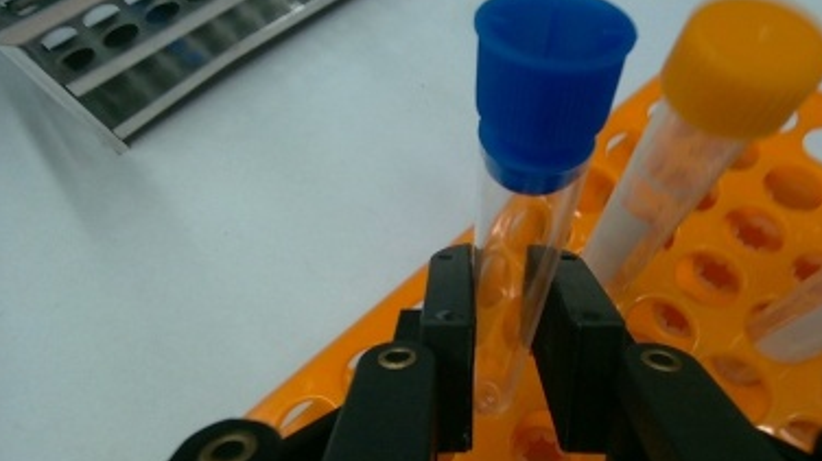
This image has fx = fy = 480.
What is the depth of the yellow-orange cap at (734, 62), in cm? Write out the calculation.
True span ~ 1.9 cm
Edge pixels: (680, 35), (805, 98)
Span in pixels = sqrt((805 - 680)**2 + (98 - 35)**2) = 140 px
Depth = focal length * true span / span in pixels = 480 * 1.9 / 140 = 6.5 cm
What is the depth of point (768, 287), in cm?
13.2
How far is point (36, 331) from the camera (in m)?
0.209
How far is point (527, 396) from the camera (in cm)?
10.8
